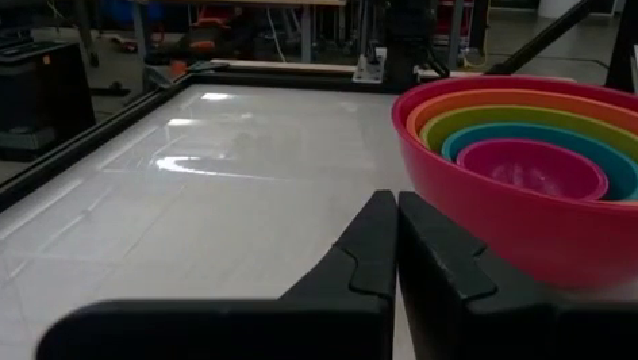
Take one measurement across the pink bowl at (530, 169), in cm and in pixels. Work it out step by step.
True size ≈ 11.6 cm
Opposite edges: (464, 146), (609, 186)
Size in pixels = √((609 - 464)² + (186 - 146)²) = 150 px
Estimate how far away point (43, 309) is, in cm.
30.1
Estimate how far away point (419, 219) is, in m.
0.088
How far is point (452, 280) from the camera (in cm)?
6.5
